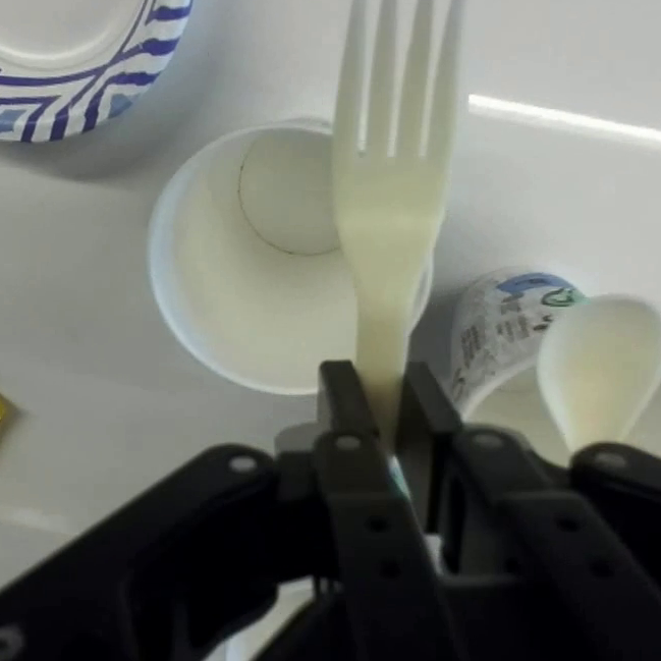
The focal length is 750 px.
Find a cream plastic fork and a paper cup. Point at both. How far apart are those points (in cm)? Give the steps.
Cream plastic fork: pixel (392, 196), depth ≈ 15.8 cm
Paper cup: pixel (240, 304), depth ≈ 26.9 cm
Offset in the image plane ≈ 3.9 cm
Depth offset = 26.9 - 15.8 = 11.1 cm
Total distance = √(offset in the image plane² + depth offset²) = √(3.9² + 11.1²) = 11.8 cm
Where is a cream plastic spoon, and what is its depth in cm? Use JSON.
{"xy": [602, 359], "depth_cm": 21.6}
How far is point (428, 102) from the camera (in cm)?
15.7
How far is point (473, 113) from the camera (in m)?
0.31
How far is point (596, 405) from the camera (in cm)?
21.9
